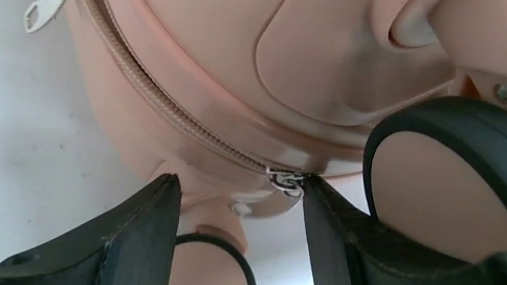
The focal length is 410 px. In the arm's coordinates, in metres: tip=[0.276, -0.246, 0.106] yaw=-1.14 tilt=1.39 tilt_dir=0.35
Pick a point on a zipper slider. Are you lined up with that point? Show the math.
Zipper slider: at (286, 182)
Going straight down, the gripper lands at: (241, 182)
Offset right in the image: about 0.012 m
Offset up in the image: about -0.002 m
Image right, in the arm's axes = (cos(yaw), sin(yaw)) = (cos(-1.14), sin(-1.14)) = (0.418, -0.909)
Image up, in the arm's axes = (-sin(yaw), cos(yaw)) = (0.909, 0.418)
Move = offset right * image right + offset up * image up = 0.012 * (0.418, -0.909) + (-0.002) * (0.909, 0.418) = (0.003, -0.012) m
New position = tip + move = (0.276, -0.246) + (0.003, -0.012) = (0.279, -0.258) m
Length of the move = sqrt(0.003^2 + (-0.012)^2) = 0.012 m
Lined up (within 0.02 m)? 0.012 < 0.02, so yes
